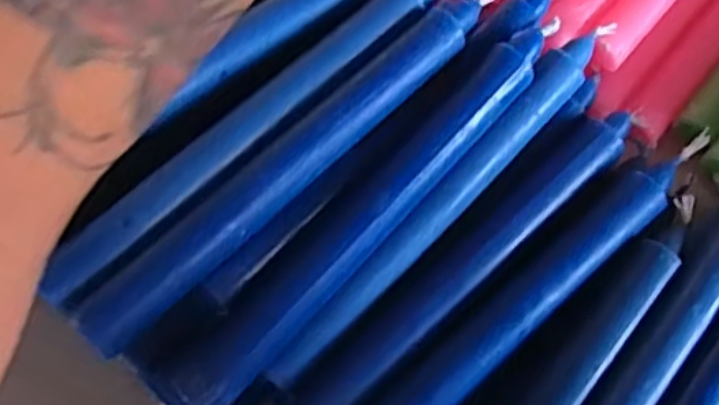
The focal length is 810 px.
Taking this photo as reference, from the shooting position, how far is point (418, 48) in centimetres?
34.6

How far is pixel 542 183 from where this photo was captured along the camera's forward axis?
0.358 m

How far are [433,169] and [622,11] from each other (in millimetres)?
141

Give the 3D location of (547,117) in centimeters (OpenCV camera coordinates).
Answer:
(8.7, -3.9, 36.4)

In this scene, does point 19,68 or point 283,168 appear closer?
point 19,68

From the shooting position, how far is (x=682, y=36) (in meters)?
0.408

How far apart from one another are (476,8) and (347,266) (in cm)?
12.8

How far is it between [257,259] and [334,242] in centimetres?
3.1

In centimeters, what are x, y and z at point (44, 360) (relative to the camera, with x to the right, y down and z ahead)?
(-12.5, 6.3, 35.4)

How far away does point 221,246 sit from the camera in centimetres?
32.1

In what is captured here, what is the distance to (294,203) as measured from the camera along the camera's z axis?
0.334 m

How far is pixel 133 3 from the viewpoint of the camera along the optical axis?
0.627ft

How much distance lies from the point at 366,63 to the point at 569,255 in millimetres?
120

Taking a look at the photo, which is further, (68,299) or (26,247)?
(68,299)

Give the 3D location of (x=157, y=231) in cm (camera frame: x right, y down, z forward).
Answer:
(-7.4, 1.0, 32.1)

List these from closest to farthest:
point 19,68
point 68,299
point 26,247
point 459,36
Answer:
point 19,68
point 26,247
point 68,299
point 459,36

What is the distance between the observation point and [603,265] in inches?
13.43

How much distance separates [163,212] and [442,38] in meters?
0.135

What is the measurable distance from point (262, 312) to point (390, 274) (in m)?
0.055

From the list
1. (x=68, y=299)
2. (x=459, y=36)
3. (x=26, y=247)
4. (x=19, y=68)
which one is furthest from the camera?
(x=459, y=36)

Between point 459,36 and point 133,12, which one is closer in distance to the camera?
point 133,12

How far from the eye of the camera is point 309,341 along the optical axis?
13.13 inches

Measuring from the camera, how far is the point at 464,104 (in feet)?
1.122
